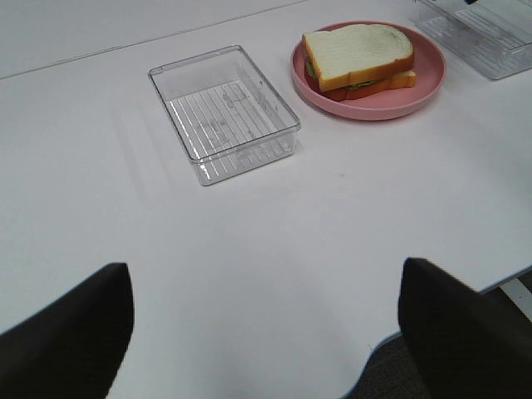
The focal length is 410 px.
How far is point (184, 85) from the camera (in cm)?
57.4
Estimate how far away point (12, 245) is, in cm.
42.9
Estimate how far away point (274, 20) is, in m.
0.709
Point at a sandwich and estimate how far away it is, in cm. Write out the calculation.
Position in the image: (359, 60)
Opposite edges: (305, 70), (413, 50)
Apparent size = sqrt((413 - 305)^2 + (70 - 50)^2) = 110 px
Real size ≈ 14.2 cm
Depth = focal length * real size / apparent size = 410 * 14.2 / 110 = 52.9 cm
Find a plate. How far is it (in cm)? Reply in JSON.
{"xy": [388, 104], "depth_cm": 54.7}
